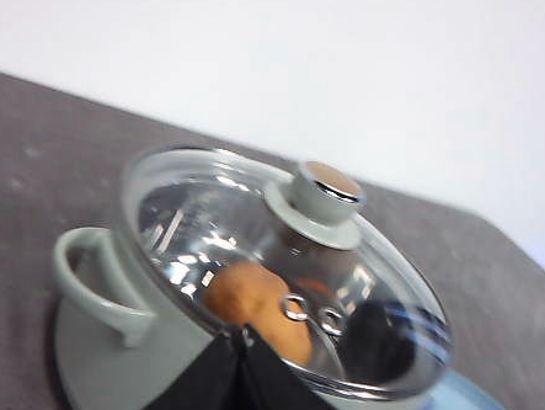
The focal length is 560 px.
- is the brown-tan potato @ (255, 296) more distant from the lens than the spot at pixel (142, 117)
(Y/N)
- N
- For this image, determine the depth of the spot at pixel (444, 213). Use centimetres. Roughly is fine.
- 112 cm
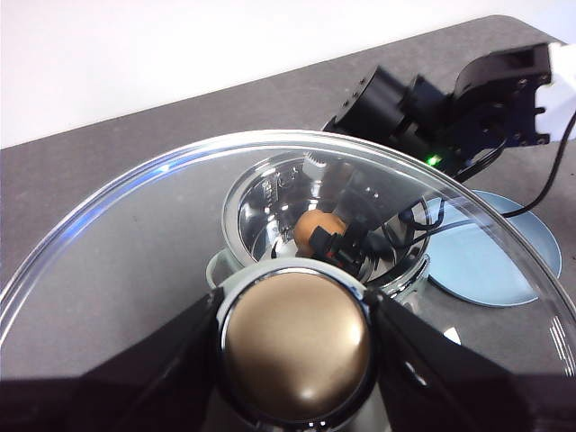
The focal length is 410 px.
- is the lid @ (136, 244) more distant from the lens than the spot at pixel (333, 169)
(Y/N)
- Y
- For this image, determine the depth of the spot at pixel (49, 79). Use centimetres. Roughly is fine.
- 73 cm
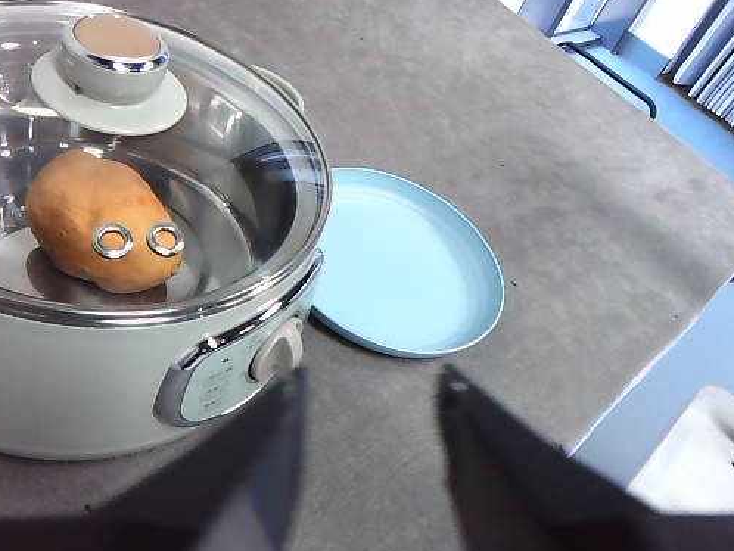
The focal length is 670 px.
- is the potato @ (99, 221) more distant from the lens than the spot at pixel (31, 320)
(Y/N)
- Y
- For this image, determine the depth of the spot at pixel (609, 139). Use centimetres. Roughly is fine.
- 87 cm
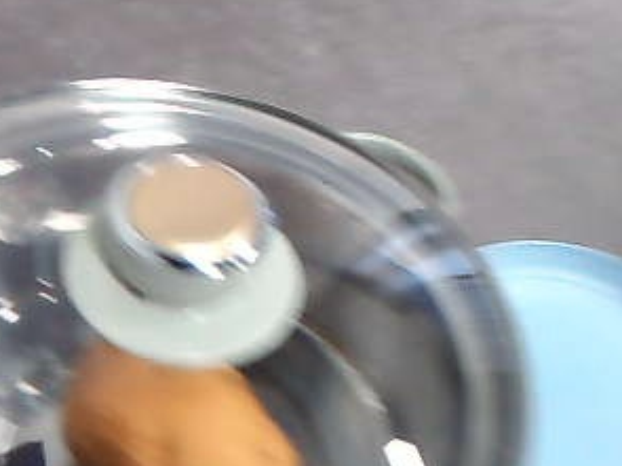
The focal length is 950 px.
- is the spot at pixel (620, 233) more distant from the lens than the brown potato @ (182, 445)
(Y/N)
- Y
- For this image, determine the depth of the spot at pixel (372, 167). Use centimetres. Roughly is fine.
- 40 cm
